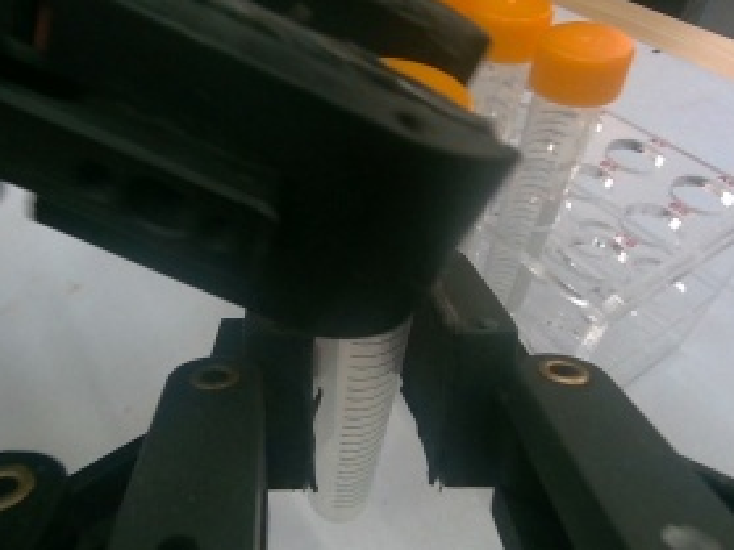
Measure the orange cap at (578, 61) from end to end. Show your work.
Actual span ≈ 2.0 cm
Edge pixels: (537, 48), (624, 77)
Span in the image = √((624 - 537)² + (77 - 48)²) = 92 px
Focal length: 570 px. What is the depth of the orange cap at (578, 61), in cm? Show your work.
Depth = focal length · actual span / span in the image = 570 · 2.0 / 92 = 12.4 cm
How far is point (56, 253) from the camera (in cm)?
25.9
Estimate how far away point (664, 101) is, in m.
0.334
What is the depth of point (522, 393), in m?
0.072
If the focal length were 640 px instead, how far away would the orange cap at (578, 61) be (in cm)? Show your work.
Depth = focal length · actual span / span in the image = 640 · 2.0 / 92 = 13.9 cm
